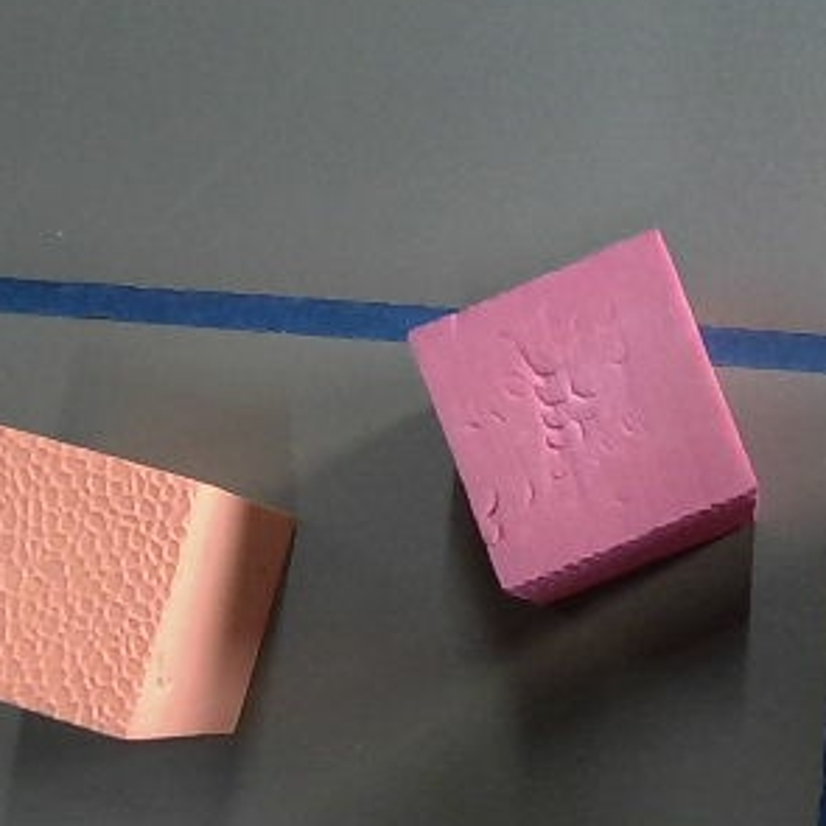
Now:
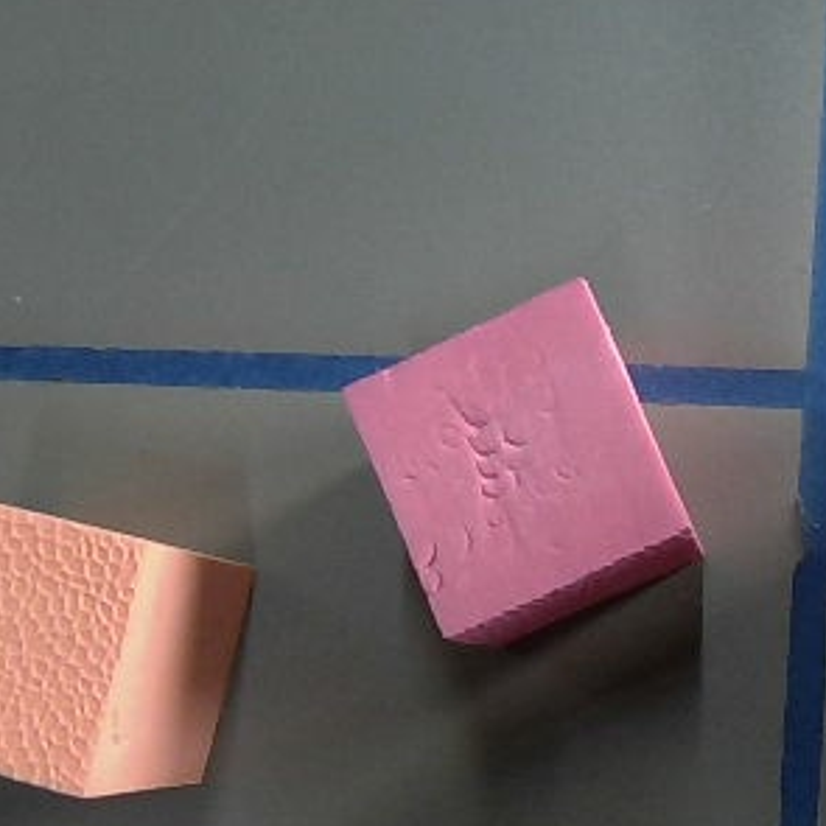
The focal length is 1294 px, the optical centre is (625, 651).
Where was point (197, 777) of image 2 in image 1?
[230, 726]
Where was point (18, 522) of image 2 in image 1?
[67, 456]
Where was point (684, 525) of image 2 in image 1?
[751, 484]
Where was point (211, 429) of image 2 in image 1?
[256, 374]
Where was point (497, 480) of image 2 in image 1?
[562, 431]
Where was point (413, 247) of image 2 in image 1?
[469, 197]
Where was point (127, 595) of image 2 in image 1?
[178, 534]
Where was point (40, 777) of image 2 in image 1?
[82, 717]
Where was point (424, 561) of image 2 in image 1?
[485, 510]
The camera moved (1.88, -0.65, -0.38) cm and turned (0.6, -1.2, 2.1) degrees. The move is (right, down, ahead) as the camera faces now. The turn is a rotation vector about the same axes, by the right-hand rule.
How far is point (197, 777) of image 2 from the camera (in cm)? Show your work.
In image 1: (230, 726)
Lens distortion: small
Corrected for the turn = (230, 726) rotated by (-0.6, 1.2, -2.1) degrees = (262, 753)
Parallax in x = 262 - 197 = 65 px
Pixels from centre = 262 - 625 = -363 px
Depth = (focal length * move right - pixels from centre * move ahead) / parallax = (1294 * 1.88 - (-363) * (-0.38)) / 65 = (2432.72 - 137.94) / 65 = 2294.78 / 65 = 35.3 cm
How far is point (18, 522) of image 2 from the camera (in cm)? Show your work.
In image 1: (67, 456)
Lens distortion: small
Corrected for the turn = (67, 456) rotated by (-0.6, 1.2, -2.1) degrees = (93, 491)
Parallax in x = 93 - 18 = 75 px
Pixels from centre = 93 - 625 = -532 px
Depth = (focal length * move right - pixels from centre * move ahead) / parallax = (1294 * 1.88 - (-532) * (-0.38)) / 75 = (2432.72 - 202.16) / 75 = 2230.56 / 75 = 29.7 cm
